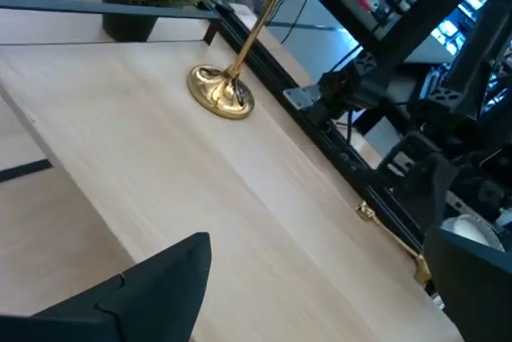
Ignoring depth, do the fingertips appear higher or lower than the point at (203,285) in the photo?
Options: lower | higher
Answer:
higher
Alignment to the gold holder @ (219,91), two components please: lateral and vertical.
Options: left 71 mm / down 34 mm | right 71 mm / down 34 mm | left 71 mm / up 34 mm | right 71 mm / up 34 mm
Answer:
left 71 mm / up 34 mm
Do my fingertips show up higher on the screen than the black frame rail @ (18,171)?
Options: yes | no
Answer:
no
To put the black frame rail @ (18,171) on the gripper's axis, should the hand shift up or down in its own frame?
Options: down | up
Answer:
down
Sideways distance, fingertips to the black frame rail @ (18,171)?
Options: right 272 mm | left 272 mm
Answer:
left 272 mm
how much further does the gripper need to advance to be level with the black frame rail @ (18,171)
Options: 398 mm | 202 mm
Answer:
202 mm
